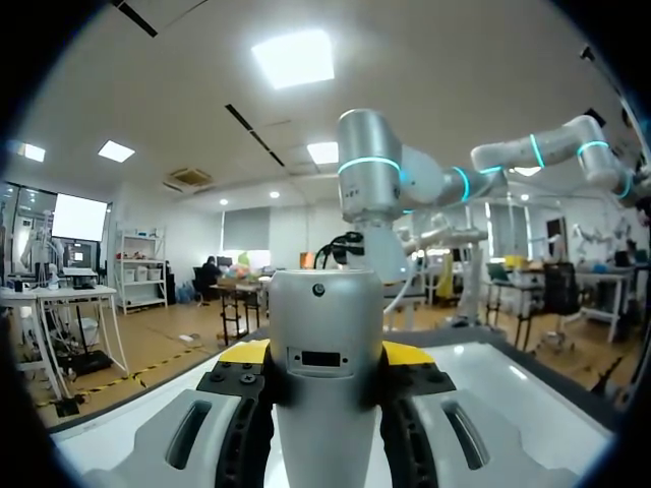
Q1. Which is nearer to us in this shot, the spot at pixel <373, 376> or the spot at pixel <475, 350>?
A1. The spot at pixel <373, 376>

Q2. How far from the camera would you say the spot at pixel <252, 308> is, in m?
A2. ~3.31m

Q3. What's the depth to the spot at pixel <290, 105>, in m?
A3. ~1.94m

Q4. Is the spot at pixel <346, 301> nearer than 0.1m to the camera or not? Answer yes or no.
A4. Yes

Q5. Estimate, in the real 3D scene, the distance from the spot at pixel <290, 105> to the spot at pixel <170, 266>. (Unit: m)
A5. ~4.24m

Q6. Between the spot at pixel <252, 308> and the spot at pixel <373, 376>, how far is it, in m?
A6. ~3.59m

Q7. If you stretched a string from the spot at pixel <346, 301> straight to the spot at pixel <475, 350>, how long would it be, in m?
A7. ~0.47m

